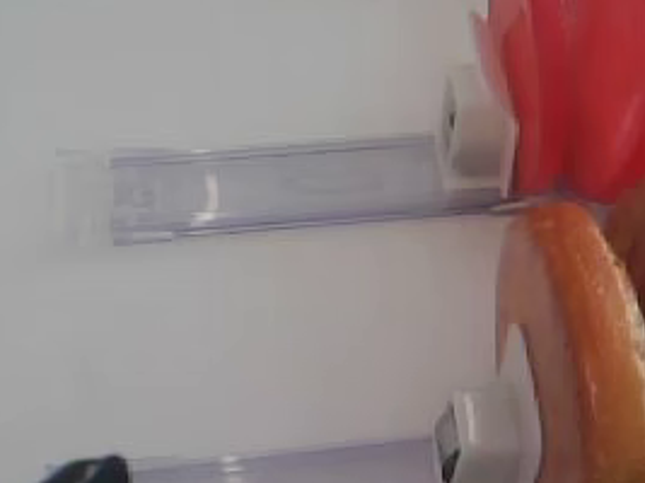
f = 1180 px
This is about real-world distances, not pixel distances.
The spot at pixel (42, 312) and the spot at pixel (184, 61): distance?
Answer: 110 mm
I'd like the distance from the camera to the spot at pixel (184, 61).
Answer: 428 mm
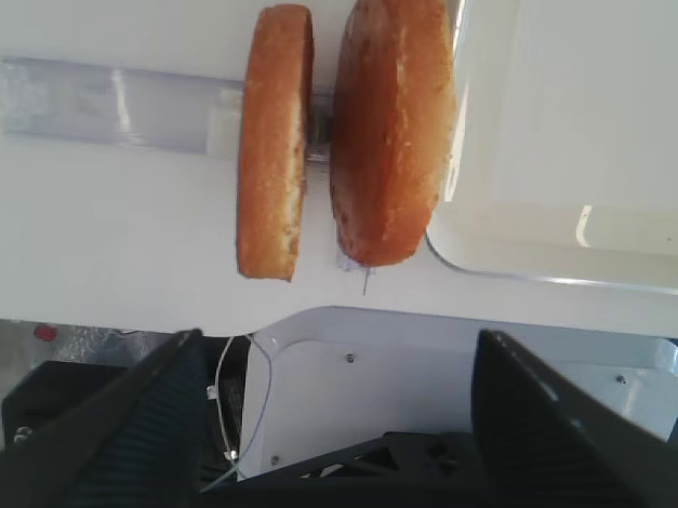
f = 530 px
The spot at pixel (544, 87) and the spot at pixel (506, 76): distance?
Answer: 18 mm
I'd like the distance from the camera to the spot at pixel (125, 466).
Answer: 82 mm
